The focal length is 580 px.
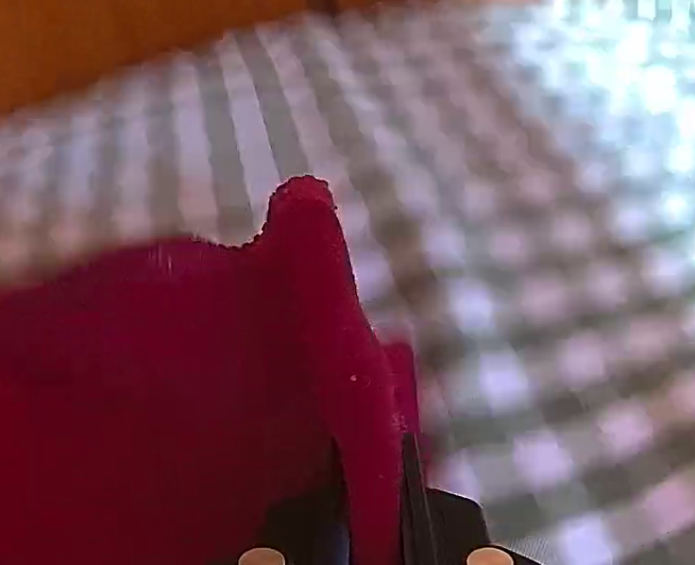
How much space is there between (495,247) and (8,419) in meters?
0.187

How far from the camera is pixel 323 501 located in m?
0.093

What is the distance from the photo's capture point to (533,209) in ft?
0.777

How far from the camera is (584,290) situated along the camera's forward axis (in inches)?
8.09

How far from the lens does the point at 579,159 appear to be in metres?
0.259

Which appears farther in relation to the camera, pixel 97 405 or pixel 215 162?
pixel 215 162

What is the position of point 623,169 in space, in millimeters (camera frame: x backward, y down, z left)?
(-253, -55, -130)

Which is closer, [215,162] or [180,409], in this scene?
[180,409]

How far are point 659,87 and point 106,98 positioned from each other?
337 mm

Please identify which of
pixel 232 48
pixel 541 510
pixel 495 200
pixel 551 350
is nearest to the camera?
pixel 541 510

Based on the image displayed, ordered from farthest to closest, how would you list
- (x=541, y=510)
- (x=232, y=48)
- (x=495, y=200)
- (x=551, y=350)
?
1. (x=232, y=48)
2. (x=495, y=200)
3. (x=551, y=350)
4. (x=541, y=510)

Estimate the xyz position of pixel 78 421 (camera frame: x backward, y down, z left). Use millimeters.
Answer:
(-167, 43, 85)

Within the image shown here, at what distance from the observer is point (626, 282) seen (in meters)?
0.207

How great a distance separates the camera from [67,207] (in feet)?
0.830

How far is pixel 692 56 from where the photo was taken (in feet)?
1.086

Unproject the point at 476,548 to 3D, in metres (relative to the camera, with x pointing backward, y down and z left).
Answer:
(-0.080, 0.040, -0.019)

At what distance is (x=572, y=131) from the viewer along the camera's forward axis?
27.3cm

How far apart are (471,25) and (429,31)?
30mm

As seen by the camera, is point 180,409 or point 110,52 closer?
point 180,409

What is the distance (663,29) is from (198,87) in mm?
323

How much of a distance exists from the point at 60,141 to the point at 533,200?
0.821 feet

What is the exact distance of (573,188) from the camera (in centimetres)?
24.5

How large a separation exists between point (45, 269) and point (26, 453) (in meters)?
0.091
